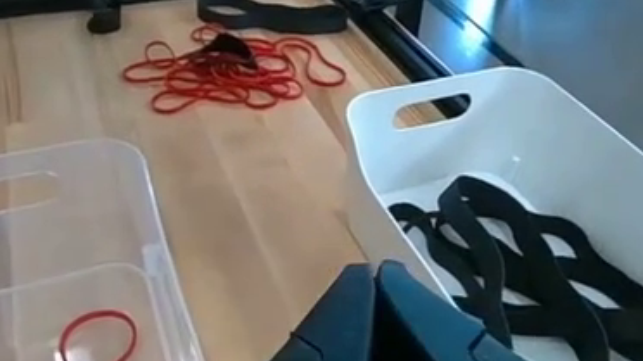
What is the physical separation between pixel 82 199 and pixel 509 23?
8.657ft

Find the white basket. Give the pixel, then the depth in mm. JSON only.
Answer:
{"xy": [574, 208], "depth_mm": 345}

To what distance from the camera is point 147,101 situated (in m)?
0.439

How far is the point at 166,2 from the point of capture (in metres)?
0.571

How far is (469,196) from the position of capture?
34.2 cm

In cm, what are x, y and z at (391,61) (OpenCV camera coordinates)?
(6.4, -10.8, 51.2)

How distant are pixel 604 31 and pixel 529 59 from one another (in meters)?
0.536

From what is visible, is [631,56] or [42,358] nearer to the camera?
[42,358]

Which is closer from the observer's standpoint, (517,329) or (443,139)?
(517,329)

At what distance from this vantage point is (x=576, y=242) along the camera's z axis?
1.101 feet

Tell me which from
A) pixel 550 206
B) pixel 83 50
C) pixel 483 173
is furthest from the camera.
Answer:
pixel 83 50

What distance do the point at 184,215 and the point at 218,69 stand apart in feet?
0.550

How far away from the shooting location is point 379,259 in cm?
31.4

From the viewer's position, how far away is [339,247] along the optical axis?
34.0 cm

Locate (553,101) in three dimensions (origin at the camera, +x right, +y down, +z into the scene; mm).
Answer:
(142, -48, 341)

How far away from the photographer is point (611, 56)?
2463 mm

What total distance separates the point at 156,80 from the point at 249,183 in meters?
0.146

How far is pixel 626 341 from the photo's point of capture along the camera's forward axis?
0.273 meters
